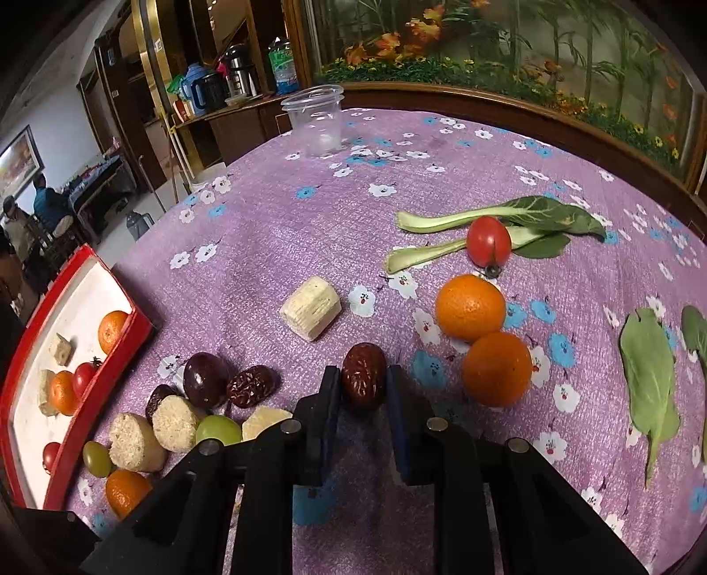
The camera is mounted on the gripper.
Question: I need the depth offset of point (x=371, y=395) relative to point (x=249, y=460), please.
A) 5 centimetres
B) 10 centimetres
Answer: A)

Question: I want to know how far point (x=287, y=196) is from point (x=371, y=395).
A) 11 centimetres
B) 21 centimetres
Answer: B)

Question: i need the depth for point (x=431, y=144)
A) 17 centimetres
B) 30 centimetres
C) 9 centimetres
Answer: B)

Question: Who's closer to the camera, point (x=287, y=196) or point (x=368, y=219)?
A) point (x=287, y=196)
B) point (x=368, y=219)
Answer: B)

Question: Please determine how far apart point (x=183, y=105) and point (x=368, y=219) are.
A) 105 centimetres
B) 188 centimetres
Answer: B)

